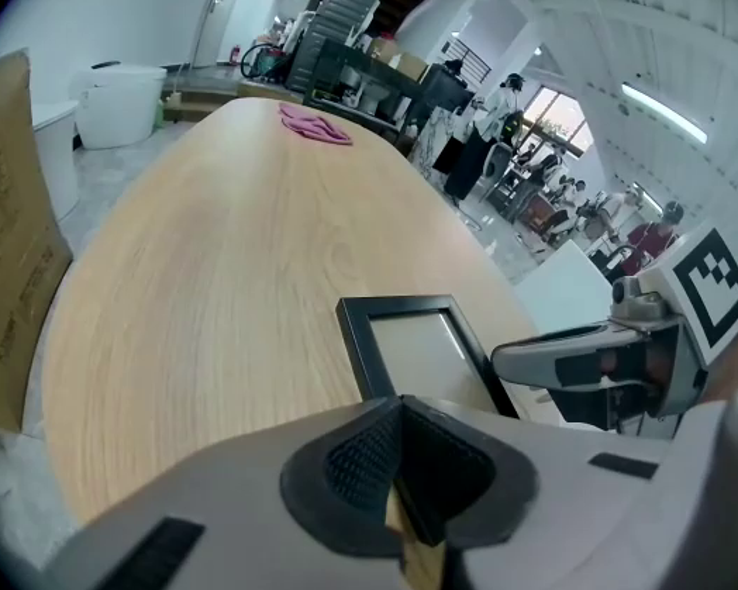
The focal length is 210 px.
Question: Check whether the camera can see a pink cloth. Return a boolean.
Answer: True

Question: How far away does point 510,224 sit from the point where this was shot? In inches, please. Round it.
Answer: 121 inches.

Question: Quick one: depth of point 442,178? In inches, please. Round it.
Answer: 88 inches.

